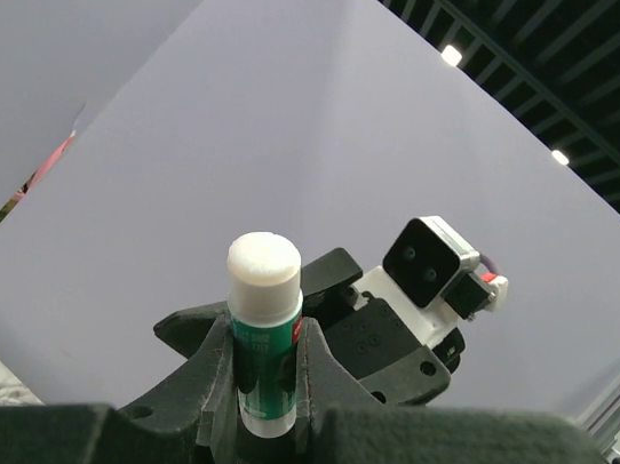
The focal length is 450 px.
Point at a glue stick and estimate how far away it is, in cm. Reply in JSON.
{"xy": [263, 260], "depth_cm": 10.6}
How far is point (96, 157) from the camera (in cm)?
83.4
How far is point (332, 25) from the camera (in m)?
0.80
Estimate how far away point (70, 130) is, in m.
0.83
